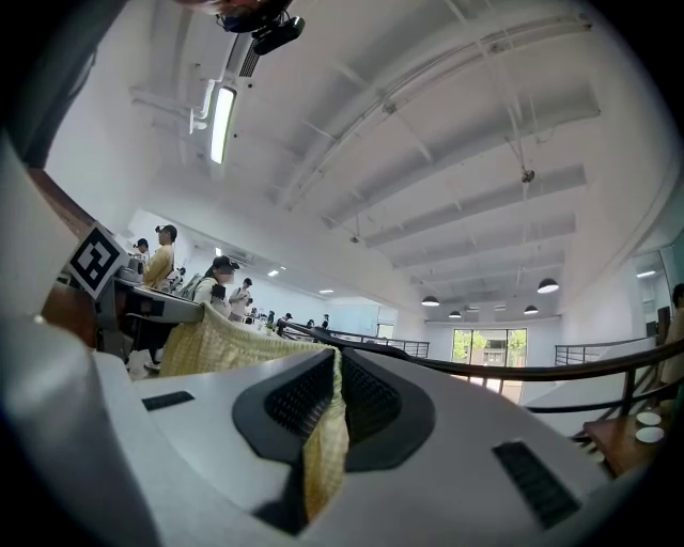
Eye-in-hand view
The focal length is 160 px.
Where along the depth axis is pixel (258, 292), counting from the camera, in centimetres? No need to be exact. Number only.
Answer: 651
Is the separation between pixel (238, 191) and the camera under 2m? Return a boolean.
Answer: False
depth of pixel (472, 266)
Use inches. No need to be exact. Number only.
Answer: 182
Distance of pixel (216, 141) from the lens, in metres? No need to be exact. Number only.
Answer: 1.43
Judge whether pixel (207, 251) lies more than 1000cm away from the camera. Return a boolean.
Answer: False
